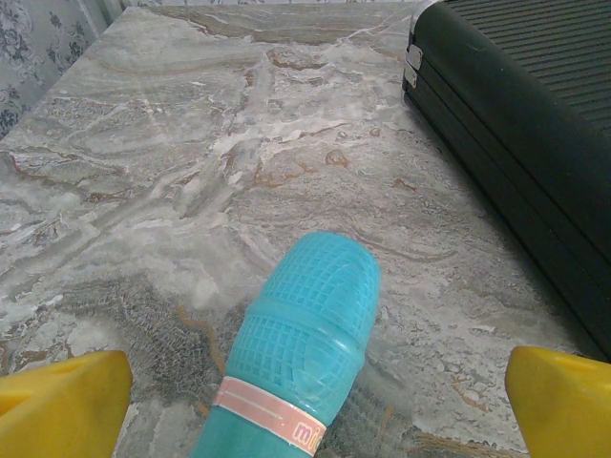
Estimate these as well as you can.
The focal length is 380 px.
Seen from the wrist camera, the teal cylindrical stick at (305, 353) is offset from the fingertips by 0.1 in left.
The photo places the teal cylindrical stick at (305, 353) at a depth of 4.4 in.
